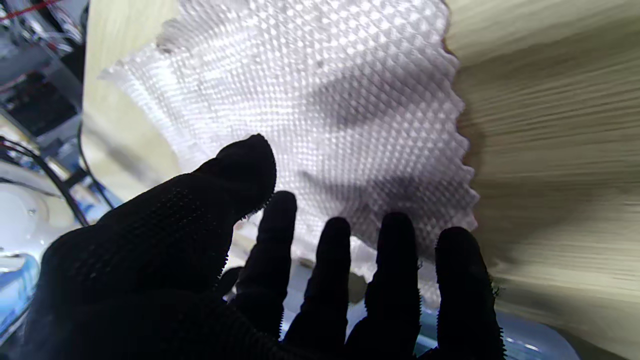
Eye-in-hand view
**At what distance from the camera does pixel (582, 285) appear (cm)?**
Its depth is about 11.8 cm.

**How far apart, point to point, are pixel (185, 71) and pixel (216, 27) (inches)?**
Estimated: 1.8 in.

